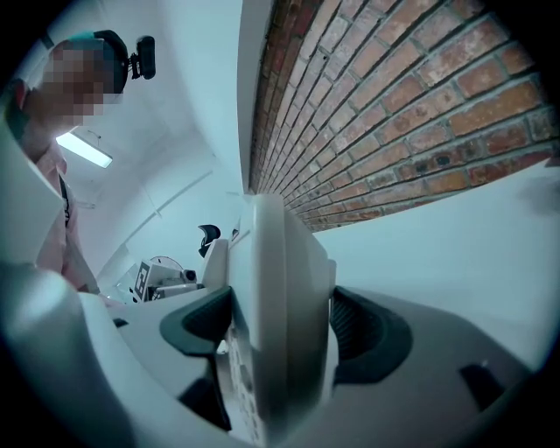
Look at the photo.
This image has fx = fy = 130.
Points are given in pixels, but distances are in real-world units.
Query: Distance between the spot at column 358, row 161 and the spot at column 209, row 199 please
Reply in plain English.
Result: The direct distance between the spot at column 358, row 161 and the spot at column 209, row 199 works out to 2.167m.
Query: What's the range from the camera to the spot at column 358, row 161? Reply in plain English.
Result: The spot at column 358, row 161 has a depth from the camera of 0.380m.
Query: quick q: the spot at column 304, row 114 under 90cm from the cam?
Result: Yes
